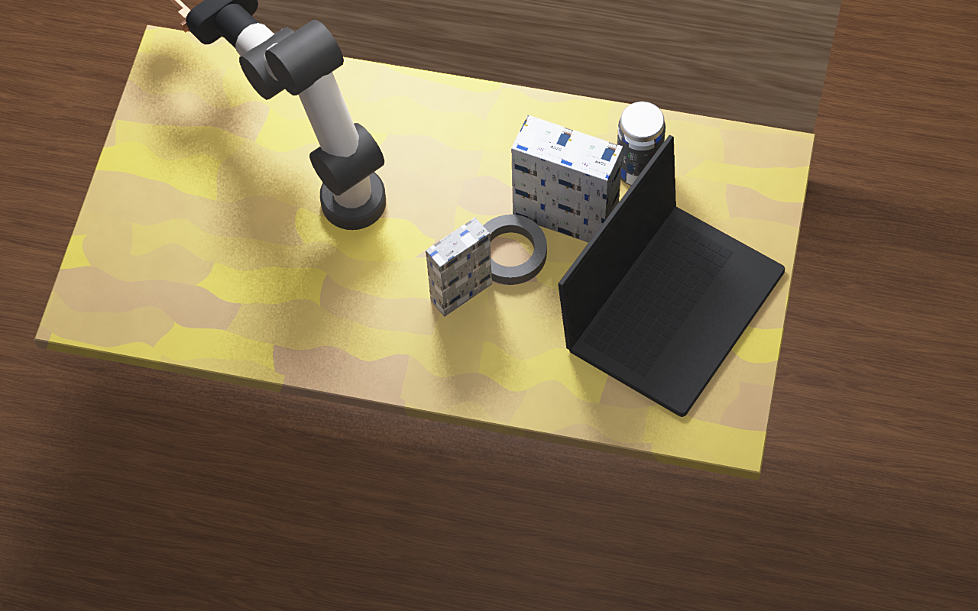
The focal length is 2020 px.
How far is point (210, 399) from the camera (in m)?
3.869
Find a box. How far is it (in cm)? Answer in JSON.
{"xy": [564, 178], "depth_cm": 306.8}
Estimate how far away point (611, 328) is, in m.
3.120
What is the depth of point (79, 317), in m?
3.164
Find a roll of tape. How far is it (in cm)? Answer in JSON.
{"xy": [528, 232], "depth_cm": 319.5}
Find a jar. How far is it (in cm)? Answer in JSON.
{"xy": [639, 137], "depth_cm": 312.8}
